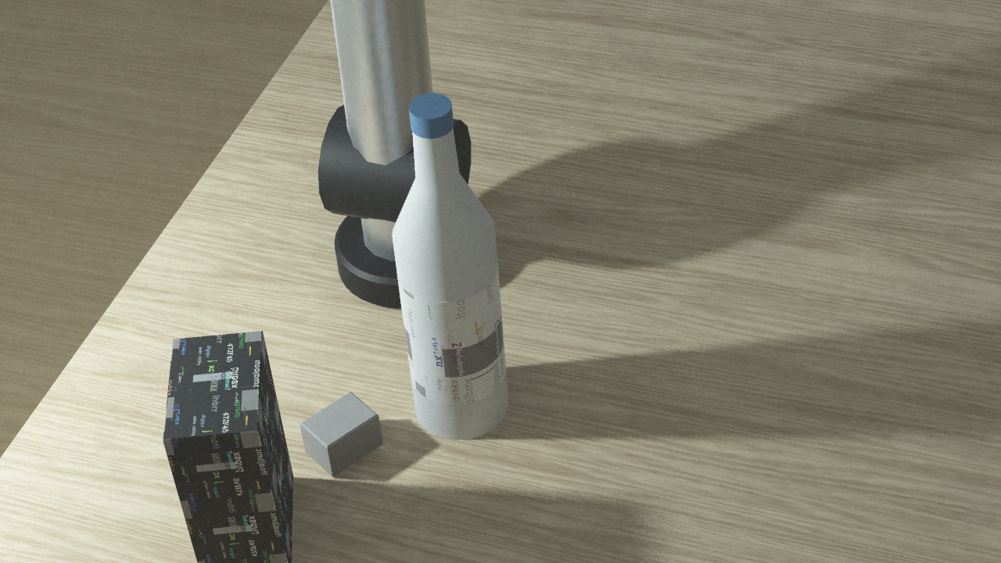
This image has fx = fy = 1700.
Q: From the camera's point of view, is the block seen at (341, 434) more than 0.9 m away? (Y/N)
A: Y
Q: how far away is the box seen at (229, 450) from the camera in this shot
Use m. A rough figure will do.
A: 1.2 m
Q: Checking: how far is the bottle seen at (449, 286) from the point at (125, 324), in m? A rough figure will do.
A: 0.4 m
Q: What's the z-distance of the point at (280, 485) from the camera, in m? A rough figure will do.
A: 1.2 m
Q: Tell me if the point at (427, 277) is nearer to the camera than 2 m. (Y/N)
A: Y
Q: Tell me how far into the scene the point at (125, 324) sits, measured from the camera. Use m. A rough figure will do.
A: 1.5 m
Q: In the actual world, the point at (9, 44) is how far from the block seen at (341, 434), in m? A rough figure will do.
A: 1.9 m
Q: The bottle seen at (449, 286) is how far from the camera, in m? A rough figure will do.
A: 1.2 m
